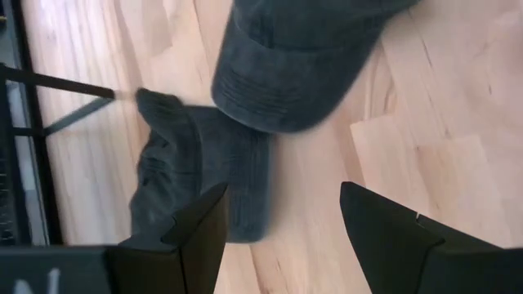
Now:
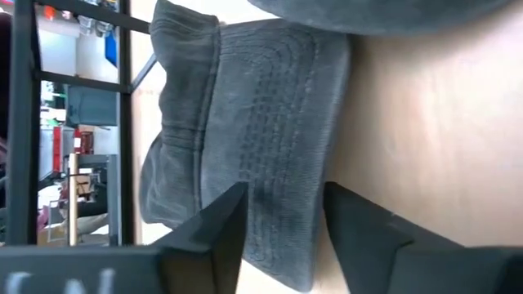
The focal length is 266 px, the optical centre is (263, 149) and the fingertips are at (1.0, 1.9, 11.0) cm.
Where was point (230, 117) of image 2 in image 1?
[218, 165]
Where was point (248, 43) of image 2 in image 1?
[215, 125]
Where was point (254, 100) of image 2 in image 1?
[232, 158]
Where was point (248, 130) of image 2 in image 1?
[230, 171]
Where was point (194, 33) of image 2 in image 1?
[172, 113]
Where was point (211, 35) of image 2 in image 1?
[186, 116]
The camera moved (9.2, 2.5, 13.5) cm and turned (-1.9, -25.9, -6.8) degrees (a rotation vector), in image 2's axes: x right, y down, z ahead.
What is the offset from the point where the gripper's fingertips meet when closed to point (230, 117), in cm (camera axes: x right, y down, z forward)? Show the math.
In image 1: (218, 165)
Lens distortion: small
Corrected for the turn = (218, 165) rotated by (1.9, 25.9, 6.8) degrees = (339, 158)
Disparity in x = 339 - 230 = 109 px
Pixels from centre = 339 - 263 = 76 px
Depth = (focal length * move right - pixels from centre * move ahead) / disparity = (266 * 9.2 - 76 * 13.5) / 109 = (2447.2 - 1026) / 109 = 1421.2 / 109 = 13.0 cm
Right of the camera = (x - centre x) * depth / focal length = (230 - 263) * 13.0 / 266 = -1.6 cm
Down from the camera = (y - centre y) * depth / focal length = (117 - 149) * 13.0 / 266 = -1.6 cm
From the fingertips = (right, down, depth) - fingertips = (-1.6, -1.6, 13.0) - (1.0, 1.9, 11.0) = (-2.6, -3.5, 2.0) cm
Between the fingers? no
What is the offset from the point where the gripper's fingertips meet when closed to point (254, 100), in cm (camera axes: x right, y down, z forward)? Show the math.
In image 1: (232, 158)
Lens distortion: small
Corrected for the turn = (232, 158) rotated by (1.9, 25.9, 6.8) degrees = (355, 153)
Disparity in x = 355 - 254 = 101 px
Pixels from centre = 355 - 263 = 92 px
Depth = (focal length * move right - pixels from centre * move ahead) / disparity = (266 * 9.2 - 92 * 13.5) / 101 = (2447.2 - 1242) / 101 = 1205.2 / 101 = 11.9 cm
Right of the camera = (x - centre x) * depth / focal length = (254 - 263) * 11.9 / 266 = -0.4 cm
Down from the camera = (y - centre y) * depth / focal length = (100 - 149) * 11.9 / 266 = -2.2 cm
From the fingertips = (right, down, depth) - fingertips = (-0.4, -2.2, 11.9) - (1.0, 1.9, 11.0) = (-1.4, -4.1, 0.9) cm
Between the fingers? no
